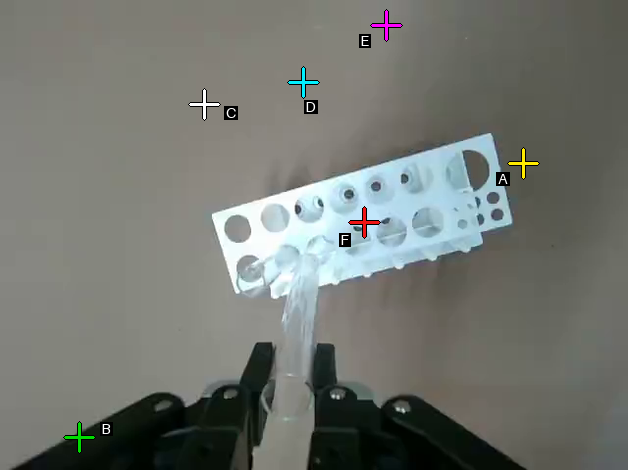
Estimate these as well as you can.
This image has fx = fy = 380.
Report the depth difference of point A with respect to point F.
7 centimetres
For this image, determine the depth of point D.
37 centimetres
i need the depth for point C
39 centimetres
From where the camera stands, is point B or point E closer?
Point B
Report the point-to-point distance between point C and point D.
10 centimetres
